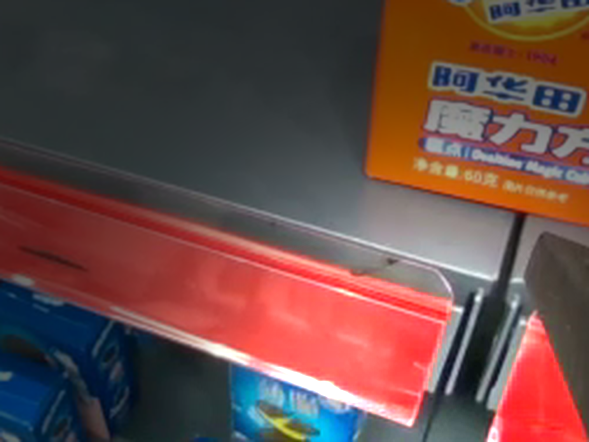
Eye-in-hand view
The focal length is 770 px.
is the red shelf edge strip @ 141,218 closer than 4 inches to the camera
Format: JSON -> {"answer": false}
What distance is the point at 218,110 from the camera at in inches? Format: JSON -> {"answer_in": 10.7}
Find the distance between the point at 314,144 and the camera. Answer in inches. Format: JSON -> {"answer_in": 10.3}
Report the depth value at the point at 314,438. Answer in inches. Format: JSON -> {"answer_in": 22.2}
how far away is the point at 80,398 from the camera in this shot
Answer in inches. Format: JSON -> {"answer_in": 22.5}
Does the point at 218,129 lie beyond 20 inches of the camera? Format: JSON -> {"answer": false}
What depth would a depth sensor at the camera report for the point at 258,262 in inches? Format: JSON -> {"answer_in": 9.1}
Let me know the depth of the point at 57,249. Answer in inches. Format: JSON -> {"answer_in": 10.0}
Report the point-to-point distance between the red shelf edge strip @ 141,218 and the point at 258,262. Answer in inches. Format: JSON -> {"answer_in": 1.6}
